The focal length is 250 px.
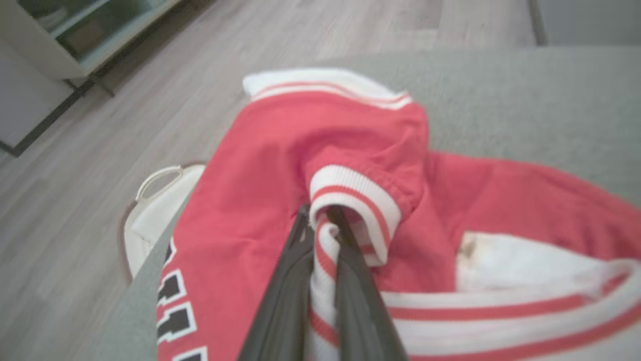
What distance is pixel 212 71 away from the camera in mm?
1016

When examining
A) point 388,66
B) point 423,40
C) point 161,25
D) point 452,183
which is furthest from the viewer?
point 161,25

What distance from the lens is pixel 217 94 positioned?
0.923 m

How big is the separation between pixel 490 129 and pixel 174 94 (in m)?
1.180

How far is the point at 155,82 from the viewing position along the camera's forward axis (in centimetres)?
110.2

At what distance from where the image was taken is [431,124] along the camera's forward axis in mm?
150

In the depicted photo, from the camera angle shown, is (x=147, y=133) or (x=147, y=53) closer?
(x=147, y=133)

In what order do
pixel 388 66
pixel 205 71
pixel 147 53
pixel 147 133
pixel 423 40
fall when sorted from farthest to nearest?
1. pixel 147 53
2. pixel 205 71
3. pixel 147 133
4. pixel 423 40
5. pixel 388 66

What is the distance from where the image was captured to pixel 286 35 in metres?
1.009

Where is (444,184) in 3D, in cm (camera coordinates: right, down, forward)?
(5.2, -0.3, 10.2)

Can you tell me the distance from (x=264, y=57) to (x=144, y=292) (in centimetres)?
100.9

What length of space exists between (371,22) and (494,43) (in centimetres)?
42.6

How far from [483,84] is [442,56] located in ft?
0.160

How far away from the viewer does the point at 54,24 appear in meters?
1.023

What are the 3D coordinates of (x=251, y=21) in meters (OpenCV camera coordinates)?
(-0.335, -0.824, 1.163)

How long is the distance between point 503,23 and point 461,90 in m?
0.872

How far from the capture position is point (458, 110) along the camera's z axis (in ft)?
0.490

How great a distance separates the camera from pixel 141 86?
1.120m

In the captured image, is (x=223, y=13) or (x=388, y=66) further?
(x=223, y=13)

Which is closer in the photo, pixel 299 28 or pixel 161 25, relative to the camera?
pixel 299 28

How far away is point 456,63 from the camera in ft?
0.574

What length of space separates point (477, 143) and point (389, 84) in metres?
0.080

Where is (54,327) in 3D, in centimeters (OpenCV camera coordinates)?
(-69.1, 35.5, 58.8)
